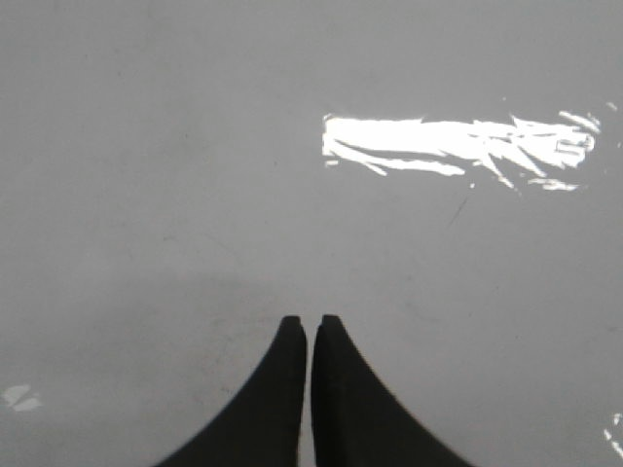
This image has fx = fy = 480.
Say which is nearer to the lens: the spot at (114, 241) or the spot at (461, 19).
spot at (114, 241)
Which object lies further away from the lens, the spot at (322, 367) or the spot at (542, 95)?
spot at (542, 95)
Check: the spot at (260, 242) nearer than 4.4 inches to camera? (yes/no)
no
